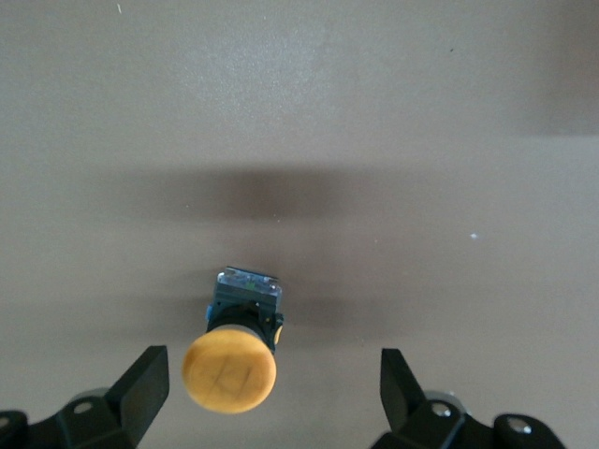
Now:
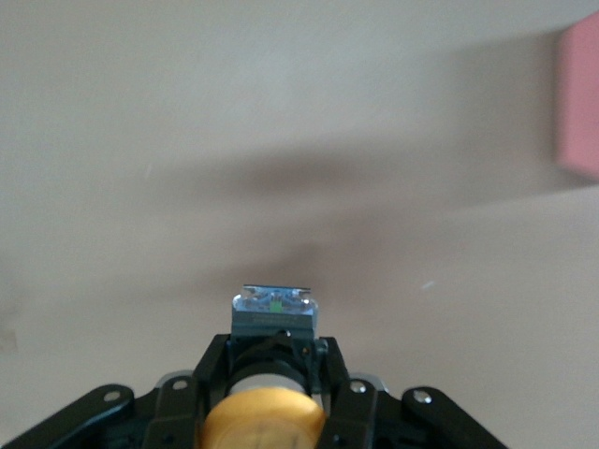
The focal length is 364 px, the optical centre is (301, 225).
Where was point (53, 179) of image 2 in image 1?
out of view
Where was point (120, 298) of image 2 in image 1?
[59, 192]
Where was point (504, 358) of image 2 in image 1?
[554, 345]
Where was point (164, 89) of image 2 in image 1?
out of view
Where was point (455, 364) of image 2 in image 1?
[493, 345]
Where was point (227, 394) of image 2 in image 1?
on the gripper
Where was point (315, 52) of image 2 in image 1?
out of view
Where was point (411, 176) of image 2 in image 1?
[487, 77]
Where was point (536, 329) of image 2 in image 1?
out of view
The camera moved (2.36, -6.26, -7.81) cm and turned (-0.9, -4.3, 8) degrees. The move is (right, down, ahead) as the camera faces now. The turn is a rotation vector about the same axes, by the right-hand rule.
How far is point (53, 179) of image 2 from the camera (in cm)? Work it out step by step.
In image 1: out of view, so can't triangulate
Estimated depth ~ 26.5 cm
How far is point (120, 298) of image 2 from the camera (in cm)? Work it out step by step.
In image 1: (59, 192)
Lens distortion: small
With the camera's turn undone = (59, 192) rotated by (0.9, 4.3, -8) degrees = (94, 219)
Disparity in y = 219 - 298 = -79 px
Pixels from centre = 219 - 225 = -6 px
Depth = (focal length * move down - pixels from centre * move ahead) / disparity = (364 * (-6.26) - (-6) * (-7.81)) / (-79) = (-2278.64 - 46.86) / (-79) = -2325.5 / (-79) = 29.4 cm
